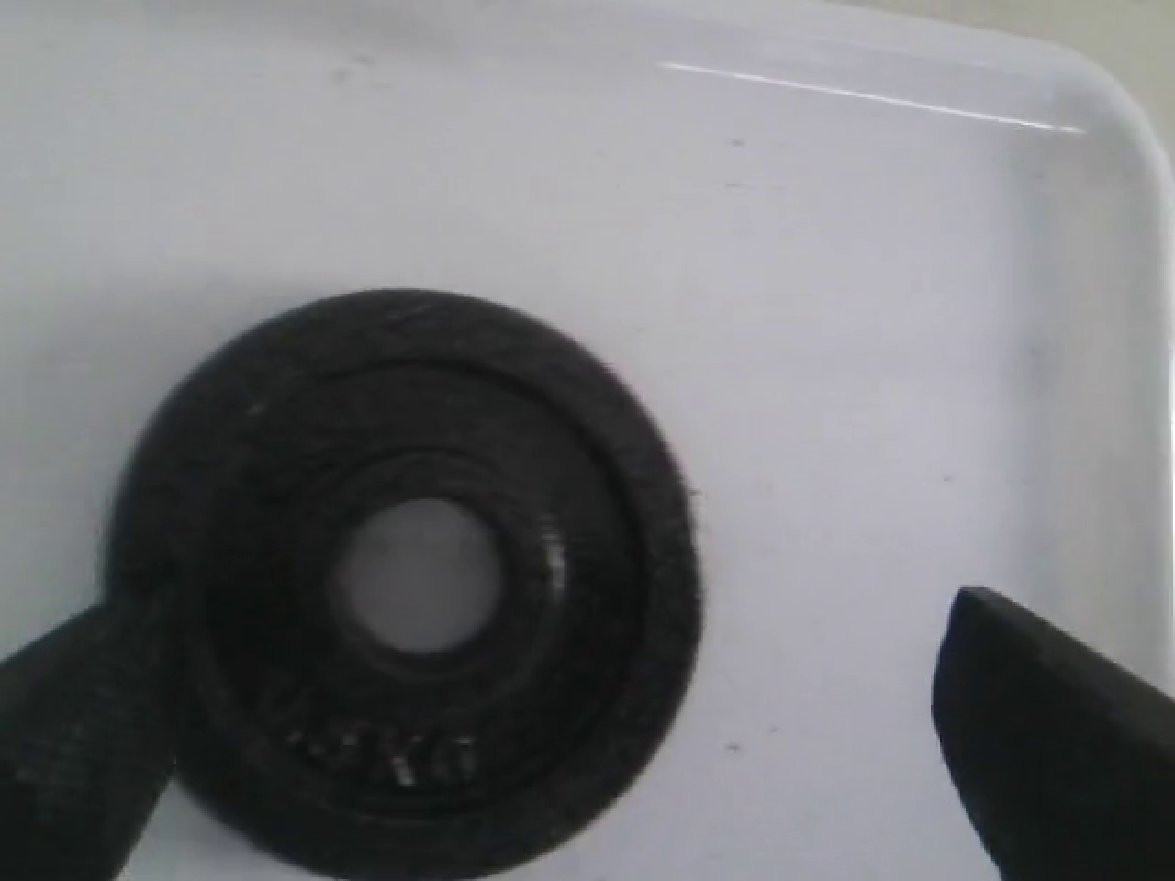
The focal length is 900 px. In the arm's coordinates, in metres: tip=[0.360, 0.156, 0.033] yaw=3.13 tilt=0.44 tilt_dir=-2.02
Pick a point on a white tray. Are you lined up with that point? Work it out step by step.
White tray: pixel (827, 276)
Where the gripper would land: (551, 607)
Offset right in the image ≈ 0.053 m
Offset up in the image ≈ 0.057 m
Image right, in the arm's axes = (cos(yaw), sin(yaw)) = (cos(3.13), sin(3.13)) = (-1.000, 0.012)
Image up, in the arm's axes = (-sin(yaw), cos(yaw)) = (-0.012, -1.000)
Move = offset right × image right + offset up × image up = 0.053 × (-1.000, 0.012) + 0.057 × (-0.012, -1.000) = (-0.054, -0.056) m
Goal = tip + move = (0.360, 0.156) + (-0.054, -0.056) = (0.306, 0.100) m
Distance to move = √((-0.054)² + (-0.056)²) = 0.078 m
Lined up (within 0.02 m)? 0.078 ≥ 0.02, so no
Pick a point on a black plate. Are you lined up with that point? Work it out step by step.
Black plate: pixel (406, 588)
Where the gripper would land: (551, 607)
Offset right in the image ≈ -0.022 m
Offset up in the image ≈ 0.002 m
Image right, in the arm's axes = (cos(yaw), sin(yaw)) = (cos(3.13), sin(3.13)) = (-1.000, 0.012)
Image up, in the arm's axes = (-sin(yaw), cos(yaw)) = (-0.012, -1.000)
Move = offset right × image right + offset up × image up = -0.022 × (-1.000, 0.012) + 0.002 × (-0.012, -1.000) = (0.022, -0.002) m
Goal = tip + move = (0.360, 0.156) + (0.022, -0.002) = (0.382, 0.154) m
Distance to move = √(0.022² + (-0.002)²) = 0.022 m
Lined up (within 0.02 m)? 0.022 ≥ 0.02, so no
